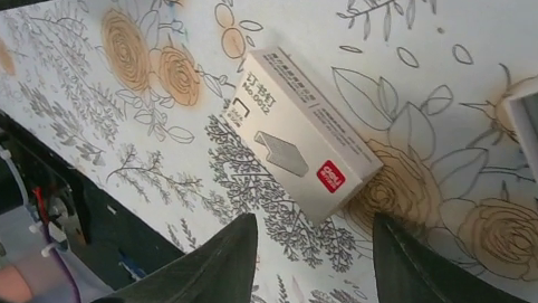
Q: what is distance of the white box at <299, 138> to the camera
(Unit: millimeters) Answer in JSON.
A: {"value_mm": 137}
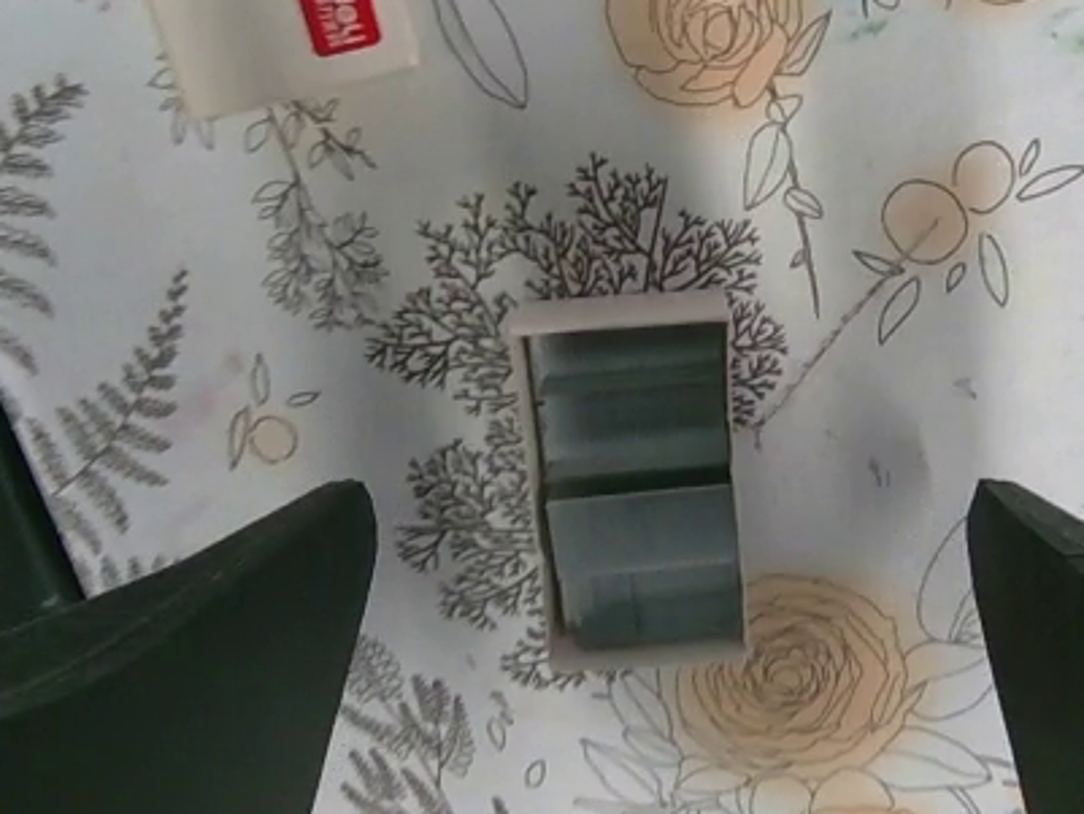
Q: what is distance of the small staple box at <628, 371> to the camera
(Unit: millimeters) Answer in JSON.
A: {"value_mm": 144}
